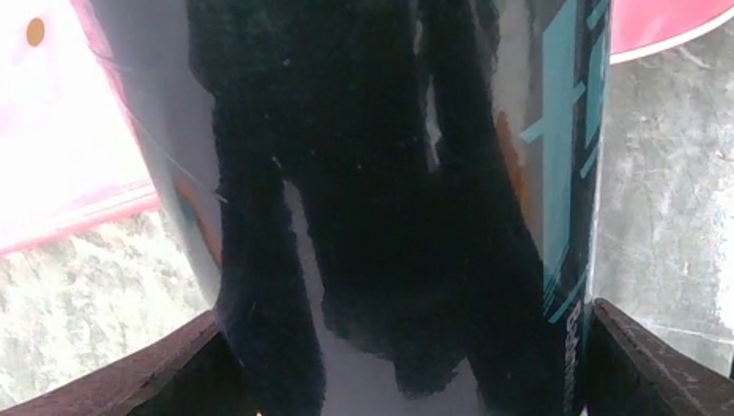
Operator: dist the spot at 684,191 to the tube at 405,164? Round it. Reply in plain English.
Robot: Straight line: 20 cm.
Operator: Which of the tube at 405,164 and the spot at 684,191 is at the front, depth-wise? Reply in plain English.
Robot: The nearer one is the tube at 405,164.
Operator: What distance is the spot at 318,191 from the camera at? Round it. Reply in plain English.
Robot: Depth: 9 cm.
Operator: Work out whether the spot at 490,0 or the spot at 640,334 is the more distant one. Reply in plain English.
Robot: Looks like the spot at 640,334.
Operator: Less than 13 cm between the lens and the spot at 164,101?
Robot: Yes.
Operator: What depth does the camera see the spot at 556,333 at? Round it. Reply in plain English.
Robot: Roughly 11 cm.
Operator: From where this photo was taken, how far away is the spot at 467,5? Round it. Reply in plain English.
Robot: Roughly 7 cm.
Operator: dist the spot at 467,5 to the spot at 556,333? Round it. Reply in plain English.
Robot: About 6 cm, straight-line.
